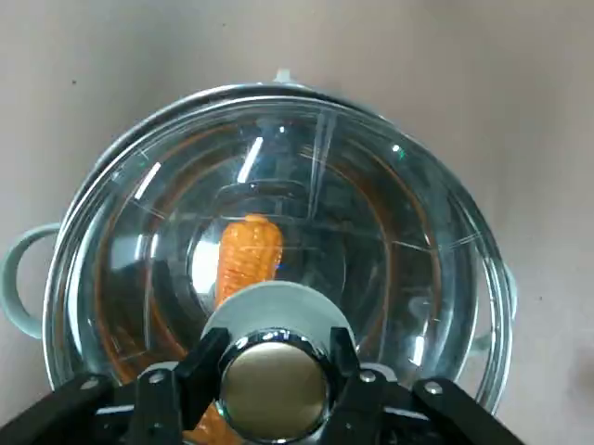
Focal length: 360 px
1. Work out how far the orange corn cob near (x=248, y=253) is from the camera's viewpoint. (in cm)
25.9
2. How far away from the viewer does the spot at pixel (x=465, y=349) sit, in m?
0.207
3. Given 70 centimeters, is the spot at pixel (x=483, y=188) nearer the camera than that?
Yes
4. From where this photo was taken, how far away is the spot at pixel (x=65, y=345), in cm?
19.3
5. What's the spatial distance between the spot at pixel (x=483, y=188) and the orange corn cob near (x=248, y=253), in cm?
23.7
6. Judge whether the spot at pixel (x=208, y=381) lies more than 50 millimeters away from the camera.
Yes
